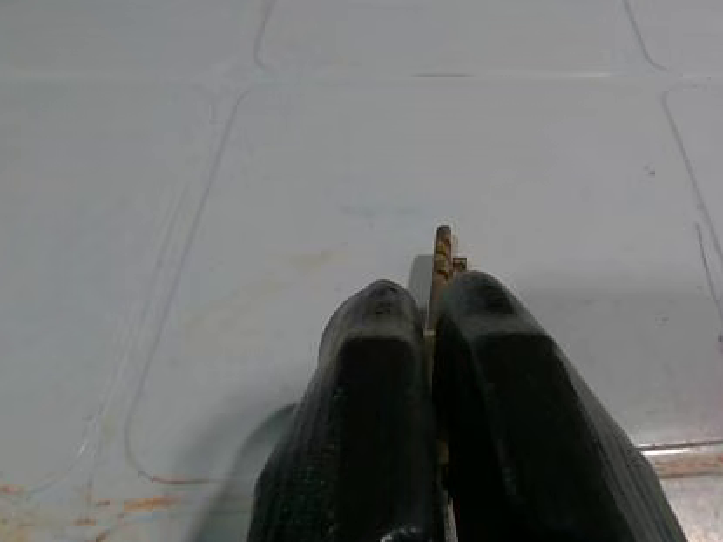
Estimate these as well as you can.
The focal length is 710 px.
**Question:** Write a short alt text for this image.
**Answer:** Two dark gripper fingers pinch a thin brass-coloured object above a pale, scuffed surface.

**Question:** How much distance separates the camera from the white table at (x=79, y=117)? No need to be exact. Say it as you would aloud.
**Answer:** Six inches.

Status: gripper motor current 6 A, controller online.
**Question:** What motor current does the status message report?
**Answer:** The reported motor current is 6 A.

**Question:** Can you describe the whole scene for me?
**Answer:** A pair of dark, ridged gripper fingers reaches in from the bottom of the view and holds something thin and brownish-gold between the tips. Below is a pale grey-white surface marked with faint lines that have rounded corners. There are some orange-brown stains near the lower left and a few small dark specks on the right.

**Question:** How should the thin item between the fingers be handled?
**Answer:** Grip it firmly by its flat sides.

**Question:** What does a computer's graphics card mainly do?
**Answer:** It renders images for the display.

